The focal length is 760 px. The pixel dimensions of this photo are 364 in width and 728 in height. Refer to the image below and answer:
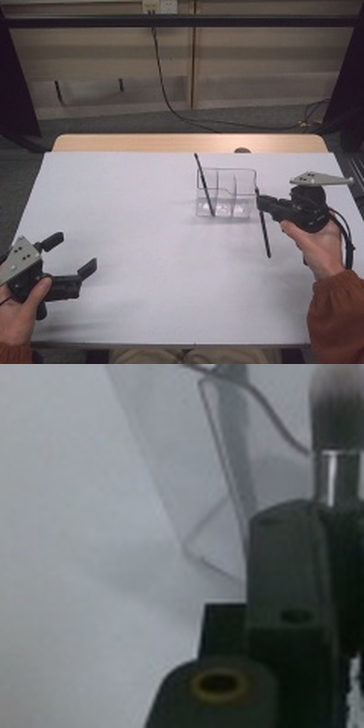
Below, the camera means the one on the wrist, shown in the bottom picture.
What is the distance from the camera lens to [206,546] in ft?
0.856

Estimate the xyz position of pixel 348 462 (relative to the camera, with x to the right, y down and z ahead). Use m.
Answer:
(0.020, -0.010, 0.087)

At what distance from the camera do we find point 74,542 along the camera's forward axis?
29.7cm

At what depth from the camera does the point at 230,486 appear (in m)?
0.216

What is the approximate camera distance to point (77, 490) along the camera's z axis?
0.315 metres

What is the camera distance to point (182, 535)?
0.270 metres

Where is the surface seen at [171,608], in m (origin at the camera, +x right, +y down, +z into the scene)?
(-0.003, 0.022, 0.265)

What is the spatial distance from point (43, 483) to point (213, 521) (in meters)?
0.107

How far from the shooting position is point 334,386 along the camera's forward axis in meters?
0.086

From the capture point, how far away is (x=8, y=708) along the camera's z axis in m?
0.257

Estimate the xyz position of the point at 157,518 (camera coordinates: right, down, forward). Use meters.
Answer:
(-0.008, -0.011, 0.294)

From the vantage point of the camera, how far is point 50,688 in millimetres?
258

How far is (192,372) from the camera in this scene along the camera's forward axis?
18.5cm
